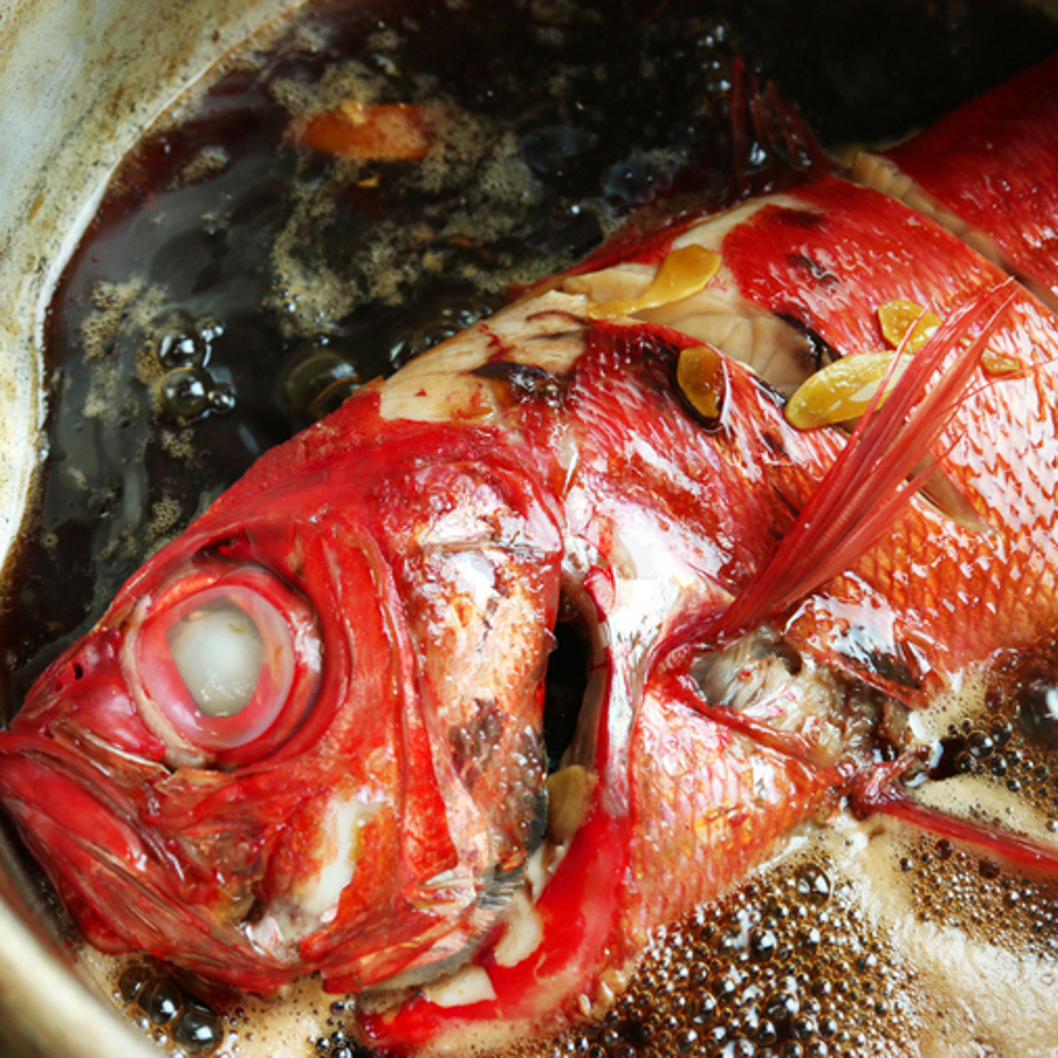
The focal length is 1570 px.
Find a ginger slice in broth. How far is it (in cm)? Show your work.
Location: (666, 282)
Opposite edges: (591, 318), (718, 255)
Span in pixels = sqrt((718 - 591)^2 + (318 - 255)^2) = 142 px
Physical span: about 2.7 cm
Depth = focal length * physical span / span in pixels = 1570 * 2.7 / 142 = 29.9 cm
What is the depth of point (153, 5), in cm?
35.6
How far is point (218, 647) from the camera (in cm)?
24.8
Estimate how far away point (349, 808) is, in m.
0.25
